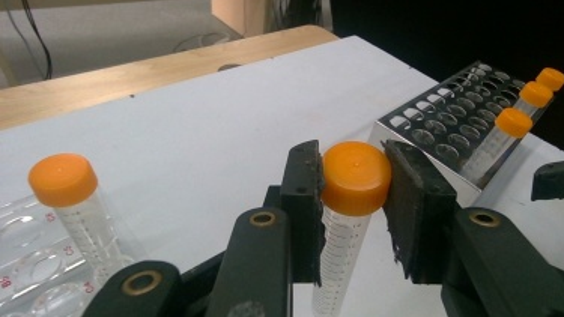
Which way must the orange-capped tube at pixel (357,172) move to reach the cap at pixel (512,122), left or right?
right

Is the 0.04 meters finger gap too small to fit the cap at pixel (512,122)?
no

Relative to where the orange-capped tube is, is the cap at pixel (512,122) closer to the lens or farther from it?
farther

